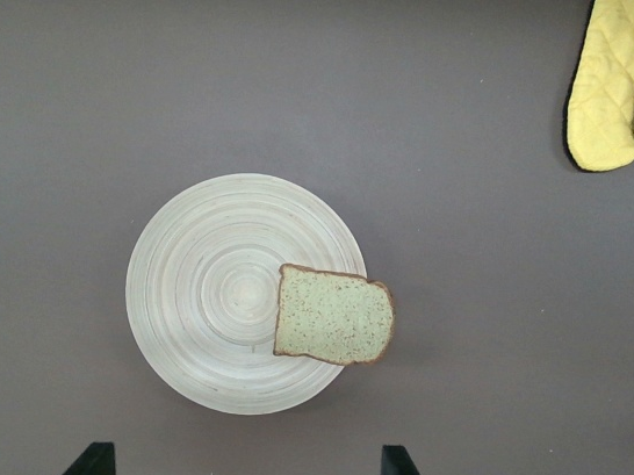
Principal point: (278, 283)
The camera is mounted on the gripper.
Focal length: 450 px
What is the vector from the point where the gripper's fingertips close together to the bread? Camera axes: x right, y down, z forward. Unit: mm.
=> (78, -24, 370)
